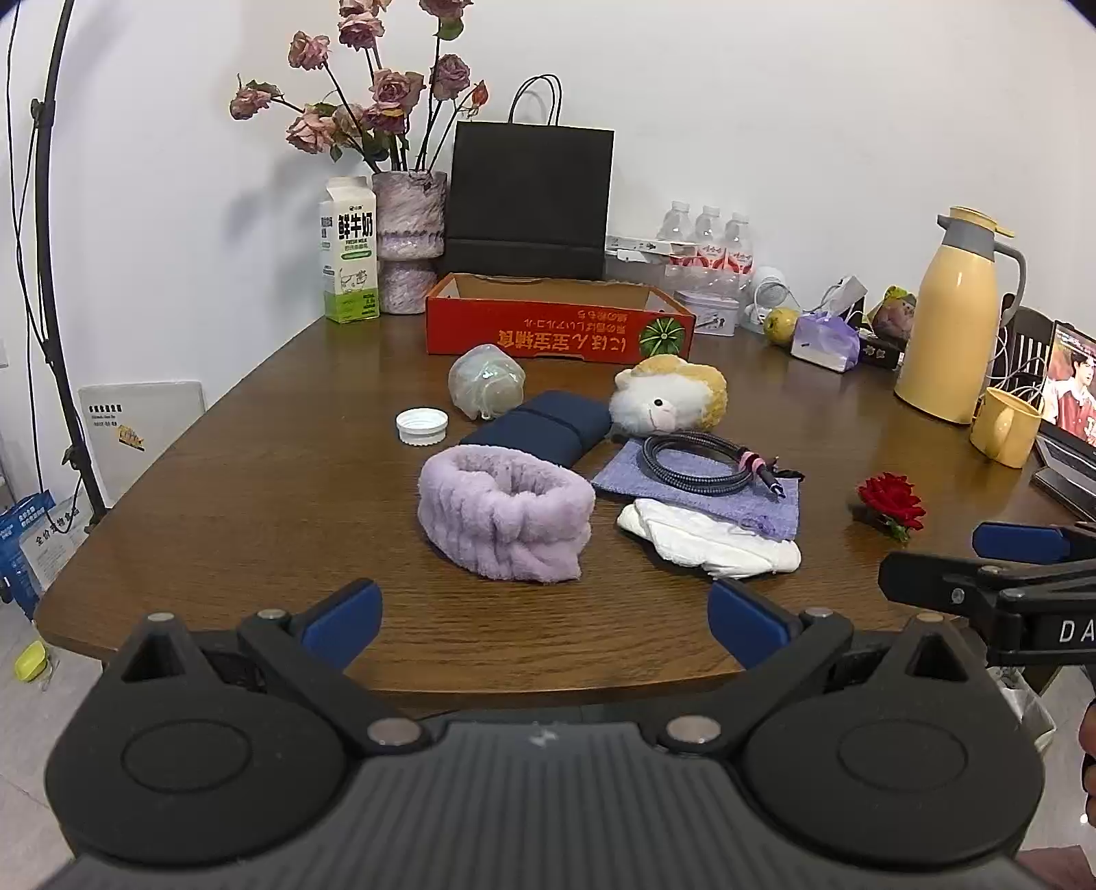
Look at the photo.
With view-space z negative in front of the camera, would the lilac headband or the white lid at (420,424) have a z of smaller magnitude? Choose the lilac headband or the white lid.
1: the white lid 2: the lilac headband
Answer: 2
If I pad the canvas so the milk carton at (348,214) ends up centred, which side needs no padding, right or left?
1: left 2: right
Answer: 2
